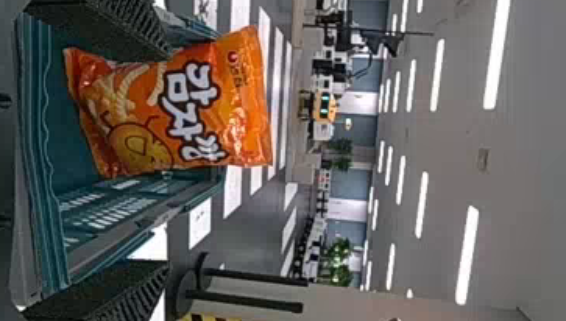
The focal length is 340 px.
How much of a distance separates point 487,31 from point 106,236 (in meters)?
4.774

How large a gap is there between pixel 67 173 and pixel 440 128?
585.3 centimetres

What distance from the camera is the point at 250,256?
14.458 ft

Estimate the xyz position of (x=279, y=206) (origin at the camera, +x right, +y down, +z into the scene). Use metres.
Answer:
(-0.050, 0.851, 6.264)

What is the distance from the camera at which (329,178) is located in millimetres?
13016

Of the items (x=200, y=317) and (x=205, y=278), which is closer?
(x=200, y=317)

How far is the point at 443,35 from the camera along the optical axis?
18.749 ft

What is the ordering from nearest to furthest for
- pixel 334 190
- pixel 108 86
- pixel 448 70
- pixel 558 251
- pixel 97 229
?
pixel 97 229 → pixel 108 86 → pixel 558 251 → pixel 448 70 → pixel 334 190

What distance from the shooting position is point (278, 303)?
2351 mm

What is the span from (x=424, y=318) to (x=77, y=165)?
289.4 cm

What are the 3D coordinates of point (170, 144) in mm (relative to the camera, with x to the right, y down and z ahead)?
(-131, -19, 403)

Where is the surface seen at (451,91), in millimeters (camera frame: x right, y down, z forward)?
(2604, -1074, 5092)

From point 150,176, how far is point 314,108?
659.5cm

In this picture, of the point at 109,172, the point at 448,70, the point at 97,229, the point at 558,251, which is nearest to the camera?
the point at 97,229

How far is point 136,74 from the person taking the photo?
0.381 metres

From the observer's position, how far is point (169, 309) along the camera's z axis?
7.645 ft

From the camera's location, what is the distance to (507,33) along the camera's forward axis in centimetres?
339.5

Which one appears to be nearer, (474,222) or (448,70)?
(474,222)

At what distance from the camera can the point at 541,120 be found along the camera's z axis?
2.680 metres

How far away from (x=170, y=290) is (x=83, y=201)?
7.259 ft

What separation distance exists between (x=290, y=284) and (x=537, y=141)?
93.56 inches

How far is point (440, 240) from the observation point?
4.963 metres

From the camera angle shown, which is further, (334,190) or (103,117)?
(334,190)
